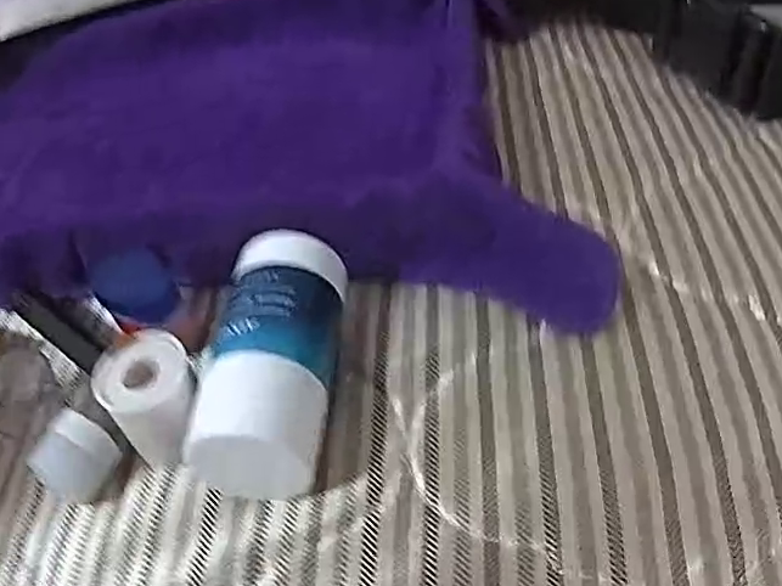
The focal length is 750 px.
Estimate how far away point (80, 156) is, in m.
0.342
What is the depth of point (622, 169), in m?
0.276
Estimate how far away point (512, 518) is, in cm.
19.1
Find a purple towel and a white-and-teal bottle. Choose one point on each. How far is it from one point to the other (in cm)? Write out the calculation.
Purple towel: pixel (195, 133), depth: about 33.5 cm
White-and-teal bottle: pixel (270, 364), depth: about 19.5 cm
Gap across the image: about 13.2 cm
Depth gap = 33.5 - 19.5 = 14.0 cm
Distance = sqrt(gap across the image^2 + depth gap^2) = sqrt(13.2^2 + 14.0^2) = 19.2 cm
